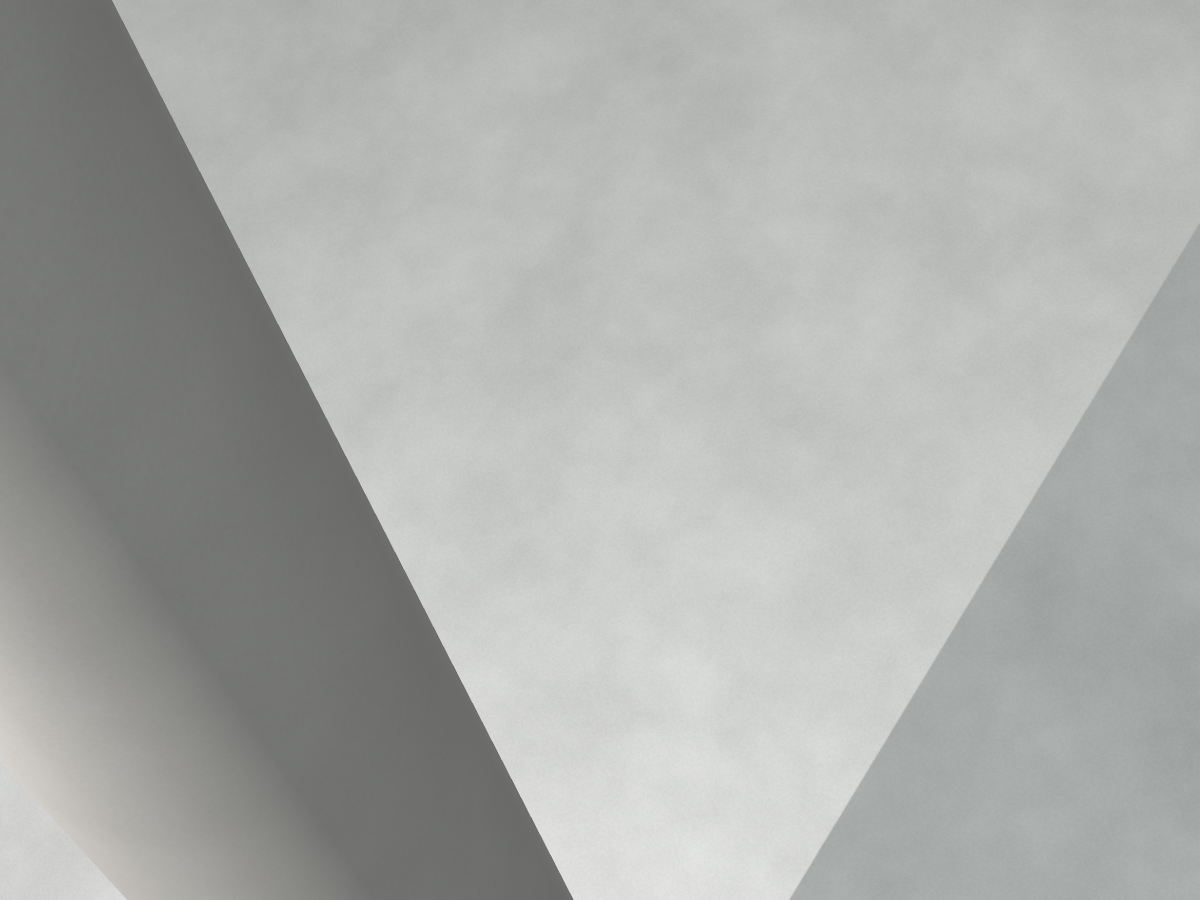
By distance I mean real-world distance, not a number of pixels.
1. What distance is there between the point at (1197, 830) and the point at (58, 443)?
52.1 cm.
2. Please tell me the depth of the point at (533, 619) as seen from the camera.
77.8 cm.
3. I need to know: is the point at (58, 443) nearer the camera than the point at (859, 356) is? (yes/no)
Yes.
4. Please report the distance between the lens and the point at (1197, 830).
68.9 cm.
